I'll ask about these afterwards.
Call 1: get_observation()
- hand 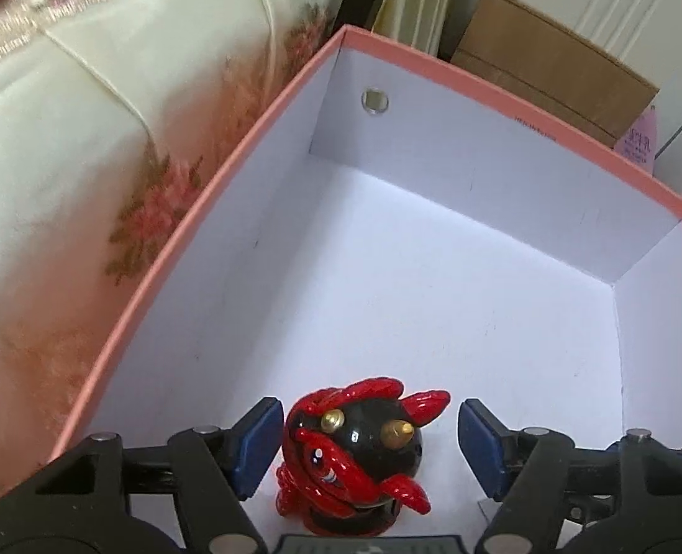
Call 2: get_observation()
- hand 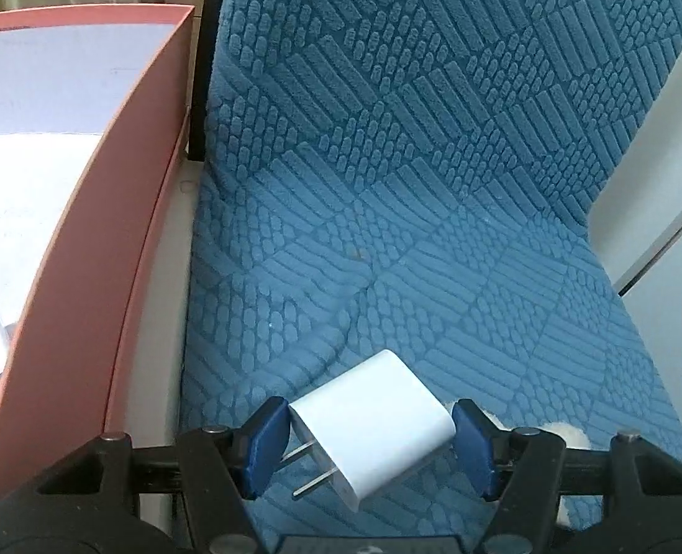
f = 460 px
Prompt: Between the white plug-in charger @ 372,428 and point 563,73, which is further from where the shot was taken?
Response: point 563,73

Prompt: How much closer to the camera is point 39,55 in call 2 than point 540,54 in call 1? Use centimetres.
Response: 55.5 cm

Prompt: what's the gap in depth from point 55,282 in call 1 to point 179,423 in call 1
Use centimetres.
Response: 7.7 cm

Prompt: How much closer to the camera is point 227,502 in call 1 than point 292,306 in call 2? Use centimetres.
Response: 21.9 cm

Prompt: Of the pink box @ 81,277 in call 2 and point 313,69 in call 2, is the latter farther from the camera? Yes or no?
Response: yes

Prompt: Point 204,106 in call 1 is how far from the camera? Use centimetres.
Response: 21.3 cm

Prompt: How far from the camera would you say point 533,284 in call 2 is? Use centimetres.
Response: 35.9 cm

